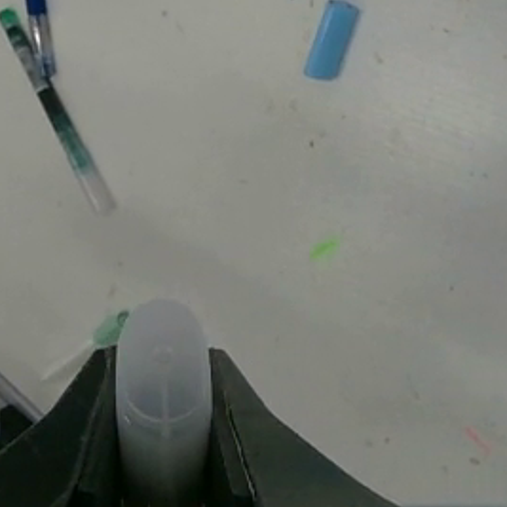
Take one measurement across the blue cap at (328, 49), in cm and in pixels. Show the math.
Actual size ≈ 3.3 cm
Endpoints: (318, 78), (345, 3)
Apparent size = √((345 − 318)² + (78 − 3)²) = 80 px
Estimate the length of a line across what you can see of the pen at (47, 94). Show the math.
Actual size ≈ 13.7 cm
Endpoints: (6, 10), (106, 211)
Apparent size = √((106 − 6)² + (211 − 10)²) = 225 px
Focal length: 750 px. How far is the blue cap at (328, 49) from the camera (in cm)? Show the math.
Depth = focal length × actual size / apparent size = 750 × 3.3 / 80 = 30.9 cm
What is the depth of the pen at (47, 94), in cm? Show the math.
Depth = focal length × actual size / apparent size = 750 × 13.7 / 225 = 45.7 cm
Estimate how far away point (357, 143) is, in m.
0.303
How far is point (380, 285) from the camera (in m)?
0.314
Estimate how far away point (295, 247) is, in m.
0.342
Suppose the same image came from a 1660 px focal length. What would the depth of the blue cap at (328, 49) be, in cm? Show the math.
Depth = focal length × actual size / apparent size = 1660 × 3.3 / 80 = 68.5 cm
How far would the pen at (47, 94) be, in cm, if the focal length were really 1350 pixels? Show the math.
Depth = focal length × actual size / apparent size = 1350 × 13.7 / 225 = 82.2 cm
